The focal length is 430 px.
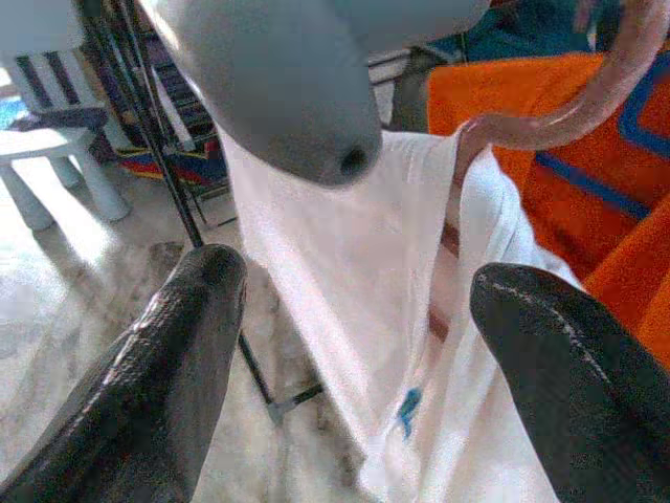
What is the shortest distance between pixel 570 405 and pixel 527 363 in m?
0.01

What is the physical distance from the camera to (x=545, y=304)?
75mm

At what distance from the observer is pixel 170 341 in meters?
0.06

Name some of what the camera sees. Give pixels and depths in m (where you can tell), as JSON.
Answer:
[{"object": "pink hanger", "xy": [565, 115]}, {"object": "white stool", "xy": [53, 156], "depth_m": 1.066}]

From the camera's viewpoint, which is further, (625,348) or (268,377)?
(268,377)

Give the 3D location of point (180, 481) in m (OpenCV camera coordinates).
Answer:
(-0.024, 0.036, 0.066)

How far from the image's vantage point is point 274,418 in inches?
31.63

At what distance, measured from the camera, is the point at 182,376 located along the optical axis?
2.49 inches

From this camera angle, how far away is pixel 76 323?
3.171 ft

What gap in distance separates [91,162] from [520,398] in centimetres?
124.7

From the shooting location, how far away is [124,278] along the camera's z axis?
1050mm

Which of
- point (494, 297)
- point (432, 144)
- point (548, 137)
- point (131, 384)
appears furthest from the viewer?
point (432, 144)

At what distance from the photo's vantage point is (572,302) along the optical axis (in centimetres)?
7.4

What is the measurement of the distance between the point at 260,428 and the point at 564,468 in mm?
804

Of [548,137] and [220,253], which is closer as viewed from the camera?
[220,253]

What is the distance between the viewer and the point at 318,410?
2.661 ft

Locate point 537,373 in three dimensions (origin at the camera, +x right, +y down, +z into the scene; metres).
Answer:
(0.036, 0.022, 0.076)
